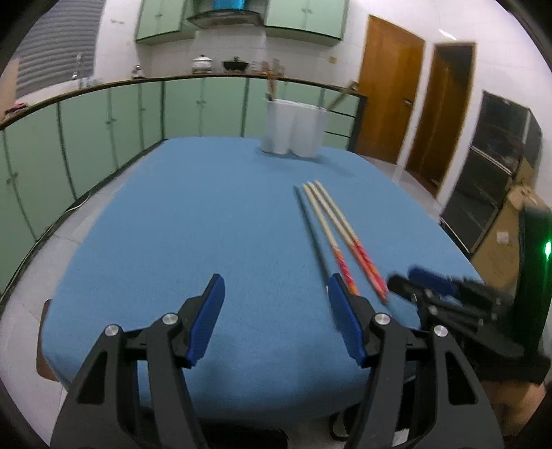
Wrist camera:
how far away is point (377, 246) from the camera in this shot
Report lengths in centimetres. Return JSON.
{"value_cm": 24.9}
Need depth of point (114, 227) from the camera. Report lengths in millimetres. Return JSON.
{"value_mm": 209}
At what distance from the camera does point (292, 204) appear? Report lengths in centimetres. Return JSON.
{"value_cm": 30.0}
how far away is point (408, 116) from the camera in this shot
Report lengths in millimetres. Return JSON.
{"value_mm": 2268}
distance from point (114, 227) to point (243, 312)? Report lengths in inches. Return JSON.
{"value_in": 7.8}
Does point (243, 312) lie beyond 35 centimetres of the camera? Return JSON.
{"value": false}
